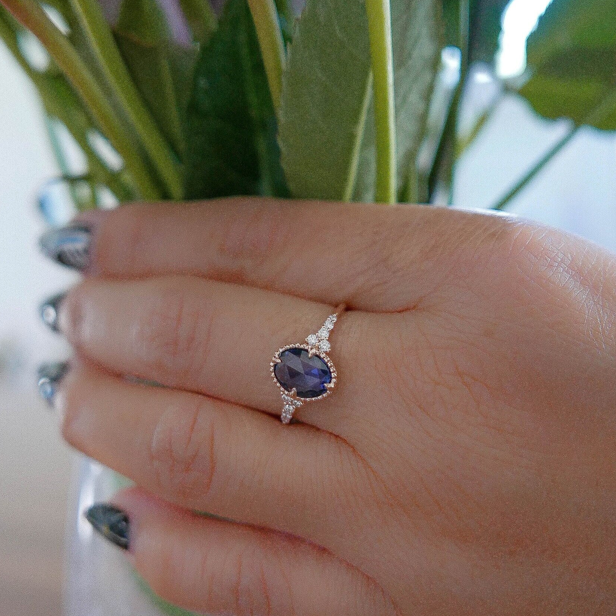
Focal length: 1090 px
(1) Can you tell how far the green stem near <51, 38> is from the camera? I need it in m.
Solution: 0.160 metres
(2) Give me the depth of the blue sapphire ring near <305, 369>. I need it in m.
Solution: 0.162 metres
